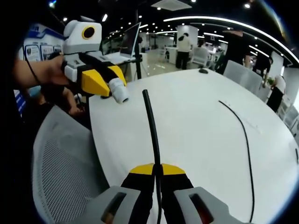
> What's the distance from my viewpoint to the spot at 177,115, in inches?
14.1 inches
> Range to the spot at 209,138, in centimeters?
27.7 centimeters
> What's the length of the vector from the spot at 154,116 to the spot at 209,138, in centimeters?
20.4 centimeters
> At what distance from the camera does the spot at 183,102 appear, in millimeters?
423 millimeters
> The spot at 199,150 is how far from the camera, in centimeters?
24.8 centimeters
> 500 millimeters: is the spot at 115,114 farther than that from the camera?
no
